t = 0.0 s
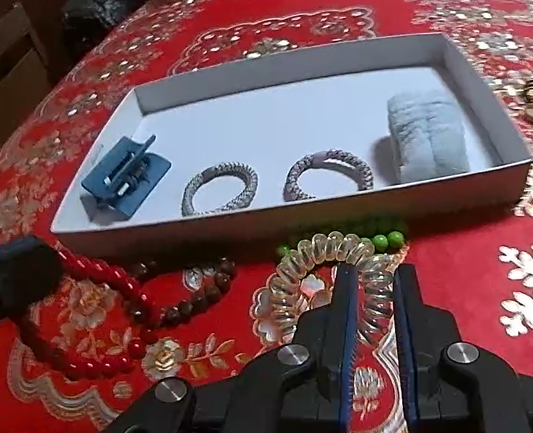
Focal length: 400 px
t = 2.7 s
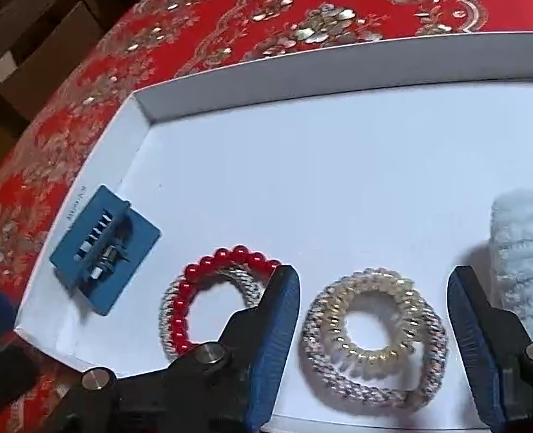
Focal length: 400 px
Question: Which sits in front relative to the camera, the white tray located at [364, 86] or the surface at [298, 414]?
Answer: the surface at [298, 414]

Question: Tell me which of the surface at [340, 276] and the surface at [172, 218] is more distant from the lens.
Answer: the surface at [172, 218]

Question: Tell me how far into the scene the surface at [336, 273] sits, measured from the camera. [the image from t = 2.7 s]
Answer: 184 millimetres

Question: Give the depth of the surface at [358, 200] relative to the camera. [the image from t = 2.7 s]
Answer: 202 millimetres

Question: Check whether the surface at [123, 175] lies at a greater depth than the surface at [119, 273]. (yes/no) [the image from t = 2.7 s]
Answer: yes

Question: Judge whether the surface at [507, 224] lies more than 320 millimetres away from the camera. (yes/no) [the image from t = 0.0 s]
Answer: no

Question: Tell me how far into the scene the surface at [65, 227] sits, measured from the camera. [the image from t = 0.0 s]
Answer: 292 millimetres

